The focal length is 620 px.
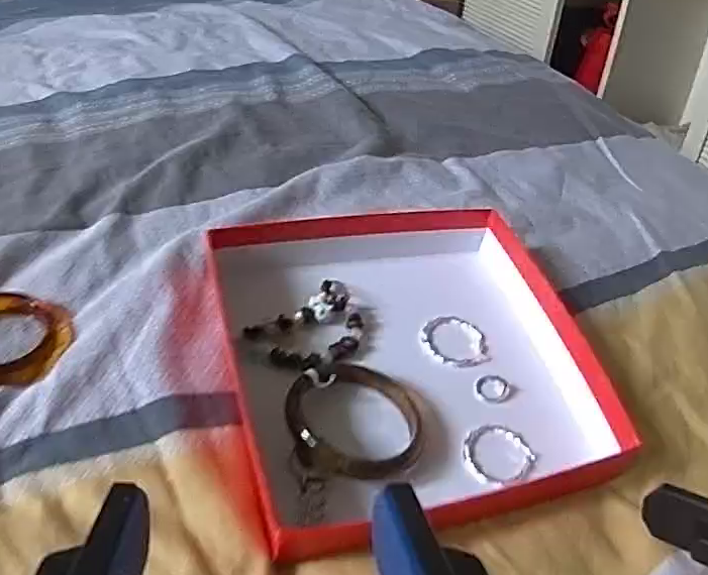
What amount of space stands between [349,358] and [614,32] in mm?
1508

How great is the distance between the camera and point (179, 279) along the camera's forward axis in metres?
0.383

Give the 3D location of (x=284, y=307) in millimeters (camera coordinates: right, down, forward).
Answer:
(-43, 12, 381)

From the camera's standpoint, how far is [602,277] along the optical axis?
461 mm

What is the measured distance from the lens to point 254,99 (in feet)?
1.991

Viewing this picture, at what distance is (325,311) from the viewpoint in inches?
14.84

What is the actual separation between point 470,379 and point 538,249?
0.512 feet

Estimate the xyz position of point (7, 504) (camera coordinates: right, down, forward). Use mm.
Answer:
(-159, 101, 243)

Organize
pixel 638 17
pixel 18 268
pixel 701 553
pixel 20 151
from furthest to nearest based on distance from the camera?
1. pixel 638 17
2. pixel 20 151
3. pixel 18 268
4. pixel 701 553

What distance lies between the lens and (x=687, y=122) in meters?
1.728

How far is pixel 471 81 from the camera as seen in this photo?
738 millimetres

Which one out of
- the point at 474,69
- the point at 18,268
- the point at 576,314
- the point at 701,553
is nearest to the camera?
the point at 701,553

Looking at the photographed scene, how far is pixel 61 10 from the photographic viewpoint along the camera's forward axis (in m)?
0.854

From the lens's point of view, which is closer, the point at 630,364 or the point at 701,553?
the point at 701,553

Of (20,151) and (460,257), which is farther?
(20,151)

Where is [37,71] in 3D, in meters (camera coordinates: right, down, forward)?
(-0.367, -0.269, 0.643)

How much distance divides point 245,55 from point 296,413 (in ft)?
1.755

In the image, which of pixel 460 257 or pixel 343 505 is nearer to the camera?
pixel 343 505

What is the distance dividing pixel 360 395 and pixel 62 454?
163mm

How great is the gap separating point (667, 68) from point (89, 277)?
1.794 metres

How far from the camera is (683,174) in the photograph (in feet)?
2.115

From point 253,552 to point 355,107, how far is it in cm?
45.6

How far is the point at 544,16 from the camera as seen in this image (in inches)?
61.95
